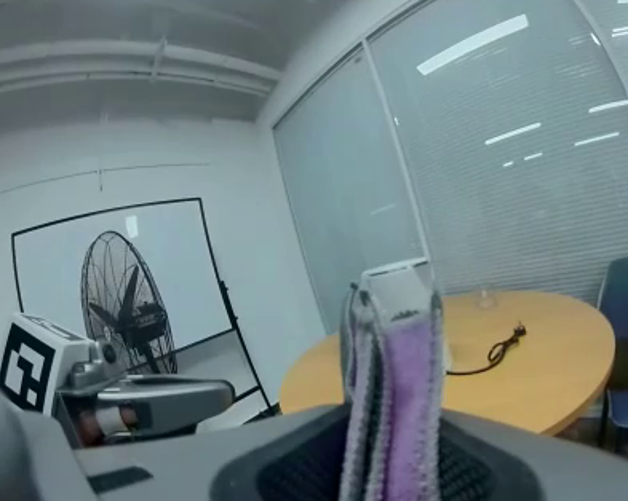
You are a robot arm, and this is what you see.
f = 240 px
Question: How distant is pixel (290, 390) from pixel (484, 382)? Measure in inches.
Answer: about 20.1 in

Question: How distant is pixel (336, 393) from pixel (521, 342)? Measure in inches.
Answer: about 18.9 in

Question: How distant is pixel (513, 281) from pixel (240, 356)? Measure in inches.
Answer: about 71.3 in

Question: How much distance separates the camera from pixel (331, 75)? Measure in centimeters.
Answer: about 156.9 cm

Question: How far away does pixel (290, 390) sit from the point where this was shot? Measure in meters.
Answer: about 0.626 m

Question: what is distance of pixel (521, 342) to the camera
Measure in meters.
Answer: about 0.404 m

